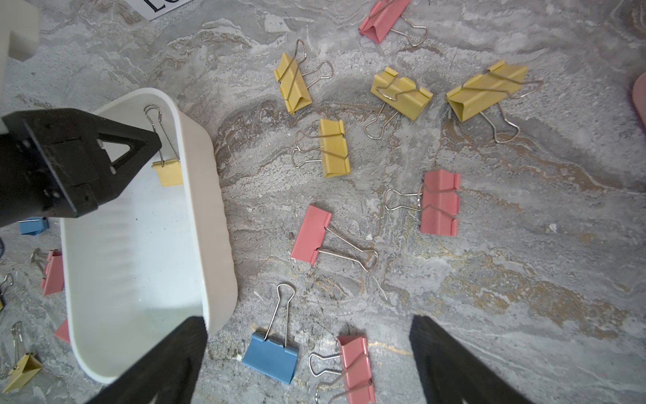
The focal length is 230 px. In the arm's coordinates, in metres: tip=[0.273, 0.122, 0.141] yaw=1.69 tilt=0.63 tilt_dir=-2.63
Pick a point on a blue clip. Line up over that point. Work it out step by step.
Blue clip: pixel (270, 357)
Spot straight below the gripper: (347, 270)
Gap right in the picture ≈ -0.075 m
Gap up in the picture ≈ -0.080 m
Picture right, in the arm's axes = (cos(yaw), sin(yaw)) = (cos(1.69), sin(1.69)) = (-0.119, 0.993)
Picture up, in the arm's axes = (-sin(yaw), cos(yaw)) = (-0.993, -0.119)
Move = gap right · picture right + gap up · picture up = -0.075 · (-0.119, 0.993) + (-0.080) · (-0.993, -0.119) = (0.088, -0.065) m
Goal = tip + move = (0.273, 0.122) + (0.088, -0.065) = (0.361, 0.057) m
Distance to move = √(0.088² + (-0.065)²) = 0.109 m
Lined up to begin with (within 0.02 m)? 0.109 ≥ 0.02, so no
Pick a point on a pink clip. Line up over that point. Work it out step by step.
Pink clip: pixel (52, 282)
Spot straight below the gripper: (347, 270)
Gap right in the picture ≈ -0.395 m
Gap up in the picture ≈ -0.034 m
Picture right, in the arm's axes = (cos(yaw), sin(yaw)) = (cos(1.69), sin(1.69)) = (-0.119, 0.993)
Picture up, in the arm's axes = (-sin(yaw), cos(yaw)) = (-0.993, -0.119)
Move = gap right · picture right + gap up · picture up = -0.395 · (-0.119, 0.993) + (-0.034) · (-0.993, -0.119) = (0.081, -0.388) m
Goal = tip + move = (0.273, 0.122) + (0.081, -0.388) = (0.354, -0.266) m
Distance to move = √(0.081² + (-0.388)²) = 0.396 m
Lined up to begin with (within 0.02 m)? 0.396 ≥ 0.02, so no
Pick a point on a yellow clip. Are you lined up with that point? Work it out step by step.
Yellow clip: pixel (395, 90)
Spot straight below the gripper: (347, 270)
Gap right in the picture ≈ 0.048 m
Gap up in the picture ≈ 0.153 m
Picture right, in the arm's axes = (cos(yaw), sin(yaw)) = (cos(1.69), sin(1.69)) = (-0.119, 0.993)
Picture up, in the arm's axes = (-sin(yaw), cos(yaw)) = (-0.993, -0.119)
Move = gap right · picture right + gap up · picture up = 0.048 · (-0.119, 0.993) + 0.153 · (-0.993, -0.119) = (-0.158, 0.029) m
Goal = tip + move = (0.273, 0.122) + (-0.158, 0.029) = (0.115, 0.151) m
Distance to move = √((-0.158)² + 0.029²) = 0.161 m
Lined up (within 0.02 m)? 0.161 ≥ 0.02, so no
